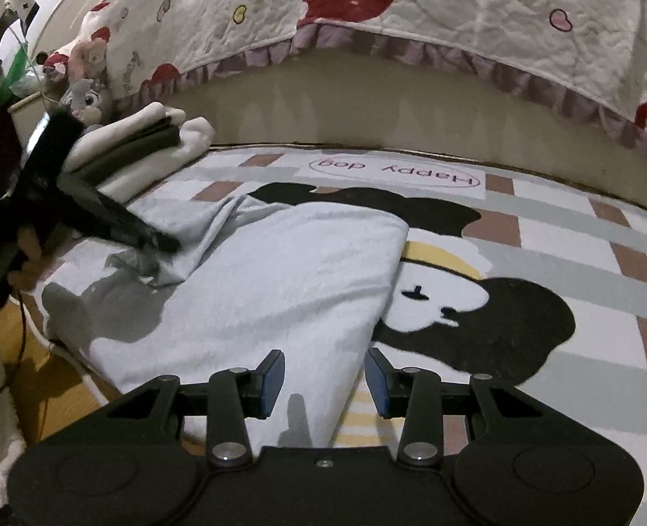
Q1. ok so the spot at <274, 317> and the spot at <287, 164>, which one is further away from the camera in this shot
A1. The spot at <287, 164>.

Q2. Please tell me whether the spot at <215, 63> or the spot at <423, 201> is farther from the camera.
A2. The spot at <215, 63>.

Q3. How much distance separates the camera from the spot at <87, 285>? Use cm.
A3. ~34.4 centimetres.

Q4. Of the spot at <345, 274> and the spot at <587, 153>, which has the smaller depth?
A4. The spot at <345, 274>.

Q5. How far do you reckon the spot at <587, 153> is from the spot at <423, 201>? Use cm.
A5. ~32.0 centimetres.

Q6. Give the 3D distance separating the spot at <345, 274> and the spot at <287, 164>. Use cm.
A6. ~35.1 centimetres.

